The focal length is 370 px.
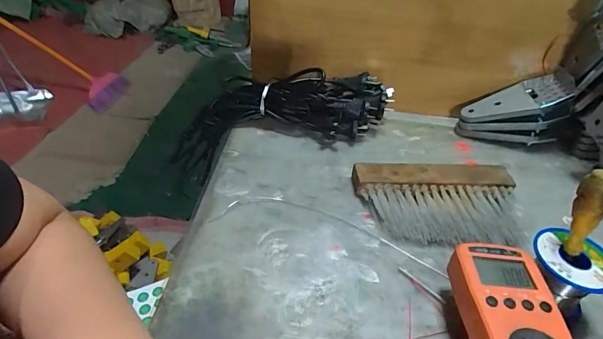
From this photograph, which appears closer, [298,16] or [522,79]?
[298,16]

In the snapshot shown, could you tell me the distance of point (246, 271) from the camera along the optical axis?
355 mm

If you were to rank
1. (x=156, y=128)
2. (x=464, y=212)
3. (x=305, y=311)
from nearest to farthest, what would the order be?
(x=305, y=311) < (x=464, y=212) < (x=156, y=128)

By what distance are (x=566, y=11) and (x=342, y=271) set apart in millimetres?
459

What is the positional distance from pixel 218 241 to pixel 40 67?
2027mm

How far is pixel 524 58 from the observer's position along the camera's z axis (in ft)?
1.769

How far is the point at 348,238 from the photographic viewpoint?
1.303 feet

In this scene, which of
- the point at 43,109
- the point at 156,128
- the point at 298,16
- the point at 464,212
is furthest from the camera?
the point at 43,109

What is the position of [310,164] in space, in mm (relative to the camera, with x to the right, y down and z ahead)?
(12, -7, 486)

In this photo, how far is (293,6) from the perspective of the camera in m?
0.497

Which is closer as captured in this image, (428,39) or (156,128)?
(428,39)

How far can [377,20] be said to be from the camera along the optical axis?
516 millimetres

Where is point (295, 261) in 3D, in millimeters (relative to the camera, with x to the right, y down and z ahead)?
(-6, 92, 368)

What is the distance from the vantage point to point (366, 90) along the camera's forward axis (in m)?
0.531

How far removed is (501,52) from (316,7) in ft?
0.913

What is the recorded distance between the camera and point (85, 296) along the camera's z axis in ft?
0.823

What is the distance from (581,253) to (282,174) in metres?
0.310

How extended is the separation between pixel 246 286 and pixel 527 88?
483 millimetres

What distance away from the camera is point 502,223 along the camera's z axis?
40.4cm

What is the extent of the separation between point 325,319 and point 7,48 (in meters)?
2.236

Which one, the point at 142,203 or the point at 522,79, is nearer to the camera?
the point at 522,79

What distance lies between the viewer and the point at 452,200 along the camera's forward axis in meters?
0.431

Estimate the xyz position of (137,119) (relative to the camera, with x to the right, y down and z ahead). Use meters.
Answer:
(-0.807, -0.246, 1.821)
